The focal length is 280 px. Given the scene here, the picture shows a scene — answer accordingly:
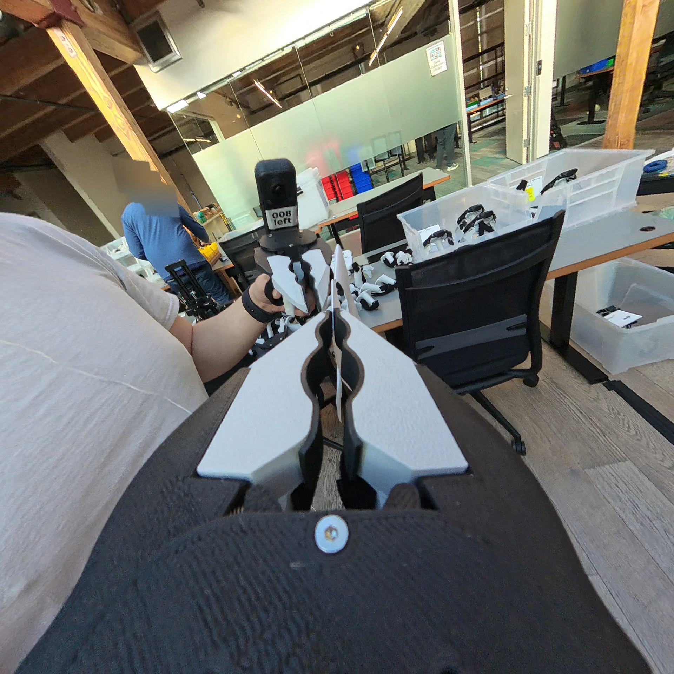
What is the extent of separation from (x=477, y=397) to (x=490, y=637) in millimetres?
1451

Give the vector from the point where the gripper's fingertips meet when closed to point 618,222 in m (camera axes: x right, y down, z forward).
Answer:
(0.986, -0.387, 0.836)

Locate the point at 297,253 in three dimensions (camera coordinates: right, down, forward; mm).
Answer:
(-49, -103, 347)

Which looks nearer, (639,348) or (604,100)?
(639,348)

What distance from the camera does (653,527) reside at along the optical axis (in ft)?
3.006

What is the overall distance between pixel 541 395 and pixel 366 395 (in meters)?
1.668

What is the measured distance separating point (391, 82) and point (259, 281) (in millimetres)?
4757

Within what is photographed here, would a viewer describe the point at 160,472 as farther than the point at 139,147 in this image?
No

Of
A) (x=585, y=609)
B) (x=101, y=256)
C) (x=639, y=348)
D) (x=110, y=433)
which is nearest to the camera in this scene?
(x=585, y=609)

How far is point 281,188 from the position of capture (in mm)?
322

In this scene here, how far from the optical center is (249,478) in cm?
6.3

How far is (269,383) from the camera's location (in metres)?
0.089

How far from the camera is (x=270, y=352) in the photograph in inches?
4.01

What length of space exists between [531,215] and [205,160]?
462.8 cm

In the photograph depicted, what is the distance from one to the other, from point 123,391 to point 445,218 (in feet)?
4.780

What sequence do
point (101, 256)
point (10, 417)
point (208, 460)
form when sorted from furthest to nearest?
point (101, 256) > point (10, 417) > point (208, 460)

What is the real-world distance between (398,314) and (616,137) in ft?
13.117

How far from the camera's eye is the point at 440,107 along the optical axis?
154.46 inches

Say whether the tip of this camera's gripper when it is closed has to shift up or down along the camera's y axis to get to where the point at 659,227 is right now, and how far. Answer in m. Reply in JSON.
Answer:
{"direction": "up", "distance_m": 0.333}

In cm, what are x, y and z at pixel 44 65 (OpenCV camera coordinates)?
(-347.3, -322.3, 335.7)

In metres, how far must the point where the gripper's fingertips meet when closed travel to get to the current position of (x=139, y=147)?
3.907

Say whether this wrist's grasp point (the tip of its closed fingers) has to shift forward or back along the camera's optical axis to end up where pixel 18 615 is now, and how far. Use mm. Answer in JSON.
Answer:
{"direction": "forward", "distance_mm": 32}

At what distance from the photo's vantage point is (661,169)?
1294mm

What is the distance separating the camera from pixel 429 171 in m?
2.806

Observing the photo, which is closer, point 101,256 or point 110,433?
point 110,433

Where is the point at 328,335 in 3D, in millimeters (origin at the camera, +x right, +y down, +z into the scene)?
(-4, -1, 128)

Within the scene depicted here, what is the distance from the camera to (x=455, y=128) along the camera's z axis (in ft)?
13.673
